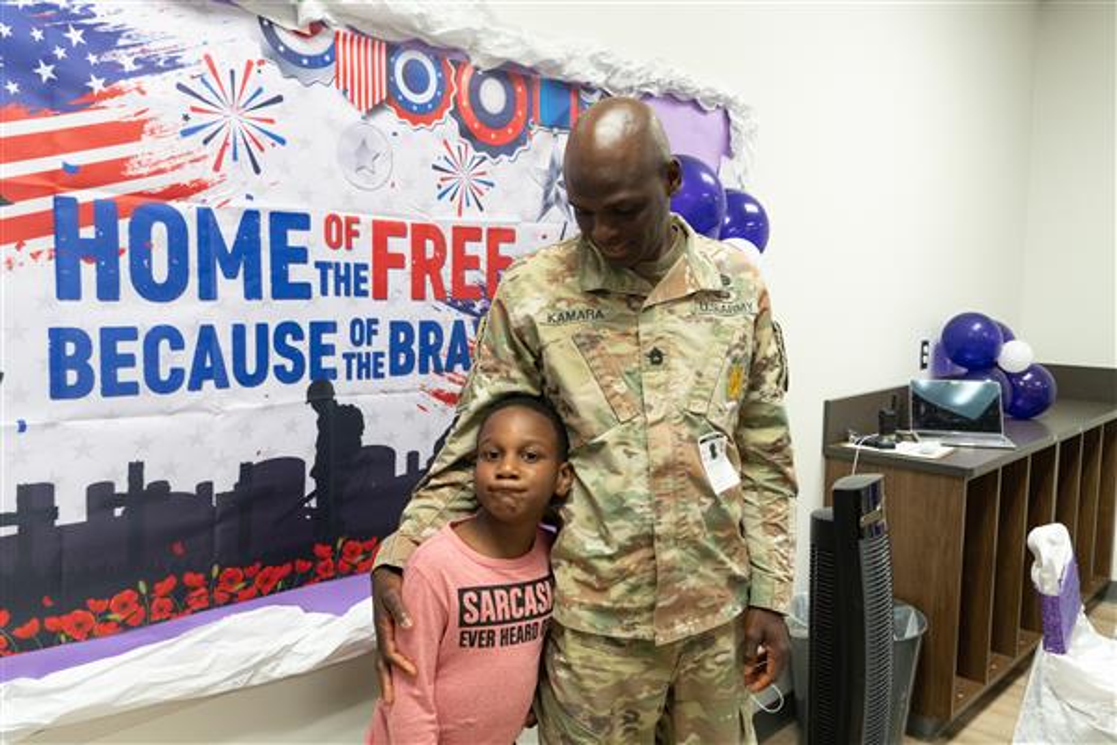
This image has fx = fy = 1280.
**Between the purple balloon at (700, 196) and the camouflage jacket, which is at greater depth?**
purple balloon

**Length of the straight line joining the purple balloon at (700, 196) and the camouflage jacket at (639, 436) in metres?**
0.82

**To pick up the camouflage jacket, how wide is it across in metres?**
0.62

